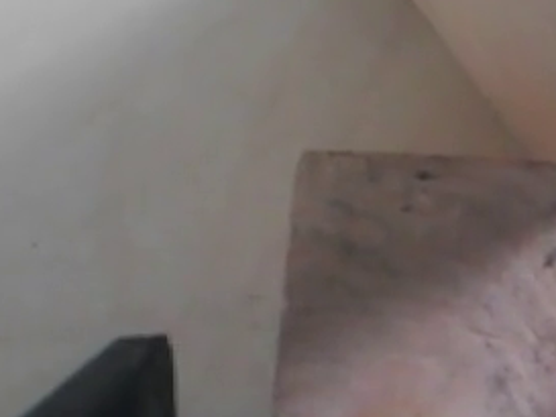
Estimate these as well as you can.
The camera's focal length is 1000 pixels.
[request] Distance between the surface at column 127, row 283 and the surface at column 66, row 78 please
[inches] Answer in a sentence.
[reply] As the crow flies, the surface at column 127, row 283 to the surface at column 66, row 78 is 1.5 inches.
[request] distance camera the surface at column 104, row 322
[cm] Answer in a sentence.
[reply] Measured from the camera, the surface at column 104, row 322 is 17.6 centimeters away.
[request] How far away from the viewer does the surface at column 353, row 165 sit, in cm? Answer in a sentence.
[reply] In camera coordinates, the surface at column 353, row 165 has a depth of 13.5 centimeters.
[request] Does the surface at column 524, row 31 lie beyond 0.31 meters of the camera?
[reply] no
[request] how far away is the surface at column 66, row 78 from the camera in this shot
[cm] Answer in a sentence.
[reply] The distance from the camera to the surface at column 66, row 78 is 18.5 centimeters.
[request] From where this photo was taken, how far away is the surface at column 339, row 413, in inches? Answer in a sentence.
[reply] The surface at column 339, row 413 appears at a camera distance of 5.1 inches.
